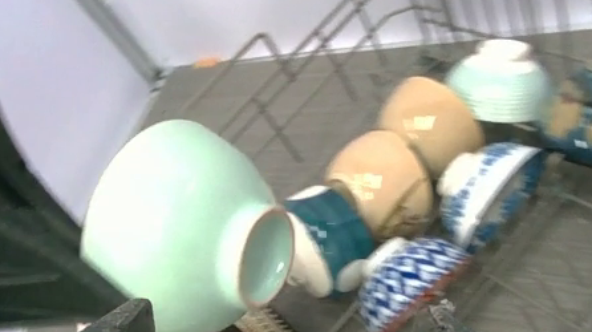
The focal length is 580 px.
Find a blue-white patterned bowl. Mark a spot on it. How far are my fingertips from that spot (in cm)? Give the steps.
Where the fingertips would meet: at (281, 314), depth ≈ 14.9 cm
Blue-white patterned bowl: at (414, 267), depth ≈ 47.4 cm
Ahead = object depth − fingertip depth = 47.4 − 14.9 = 32.5 cm
Right of the fingertips ≈ 10.3 cm
Down from the fingertips ≈ 0.1 cm
Straight-line distance = √(ahead² + right² + down²) = √(32.5² + 10.3² + 0.1²) = 34.1 cm
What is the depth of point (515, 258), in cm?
57.3
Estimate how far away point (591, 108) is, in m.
0.464
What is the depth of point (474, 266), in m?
0.588
